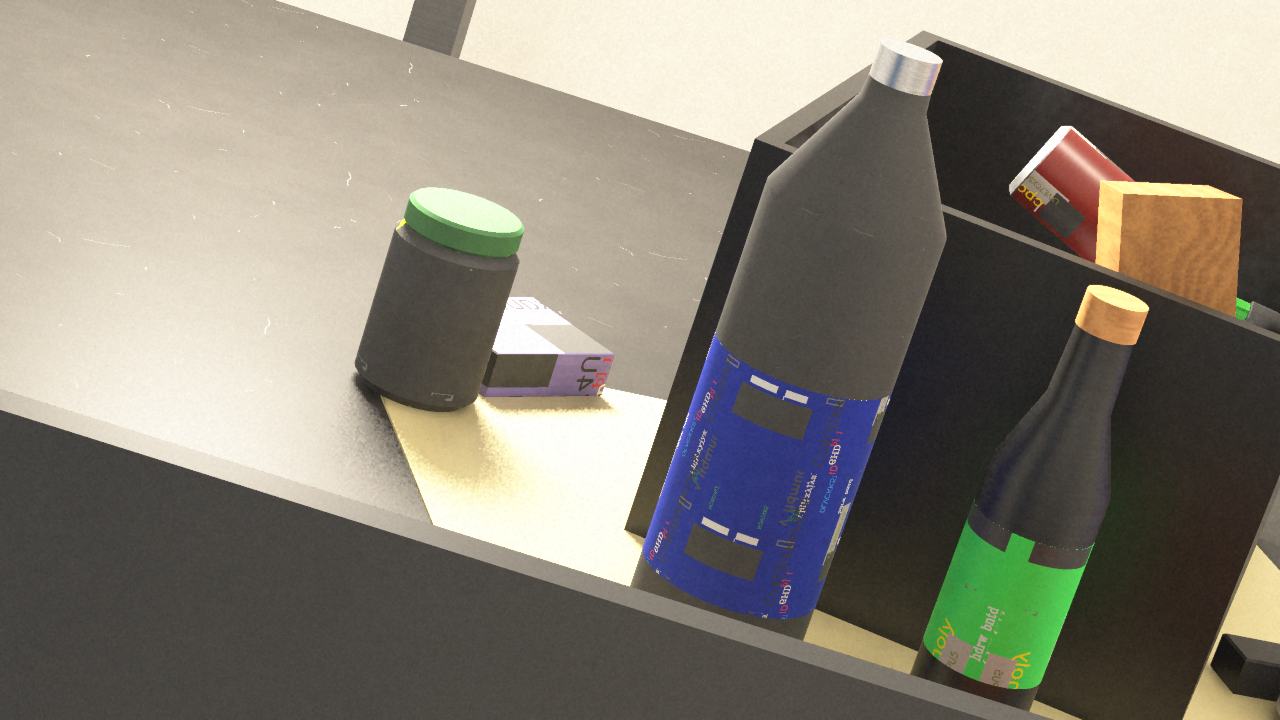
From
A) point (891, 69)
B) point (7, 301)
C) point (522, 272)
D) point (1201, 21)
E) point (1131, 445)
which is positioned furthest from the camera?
point (1201, 21)

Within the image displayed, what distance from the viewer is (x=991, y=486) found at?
157.4cm

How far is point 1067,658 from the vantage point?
1684mm

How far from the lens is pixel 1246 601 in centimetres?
193.2

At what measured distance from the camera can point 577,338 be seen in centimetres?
191.6

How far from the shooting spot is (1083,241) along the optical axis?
1.914 meters

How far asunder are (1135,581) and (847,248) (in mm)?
267

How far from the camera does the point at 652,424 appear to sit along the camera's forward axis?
1902 millimetres

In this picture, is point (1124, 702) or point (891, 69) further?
point (1124, 702)

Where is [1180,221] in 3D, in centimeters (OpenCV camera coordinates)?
(26.8, -6.9, 166.0)

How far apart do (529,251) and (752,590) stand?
0.608m

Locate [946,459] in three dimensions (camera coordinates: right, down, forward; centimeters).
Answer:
(15.4, 5.0, 167.9)

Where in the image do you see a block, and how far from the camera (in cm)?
(1173, 238), 166.1 cm

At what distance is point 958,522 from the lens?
1684 mm

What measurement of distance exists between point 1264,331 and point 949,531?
18.8cm

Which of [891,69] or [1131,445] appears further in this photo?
[1131,445]

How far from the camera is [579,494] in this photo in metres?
1.765

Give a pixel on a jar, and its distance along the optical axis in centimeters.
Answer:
[440, 300], 178.3 centimeters

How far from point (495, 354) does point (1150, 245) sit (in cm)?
38.7
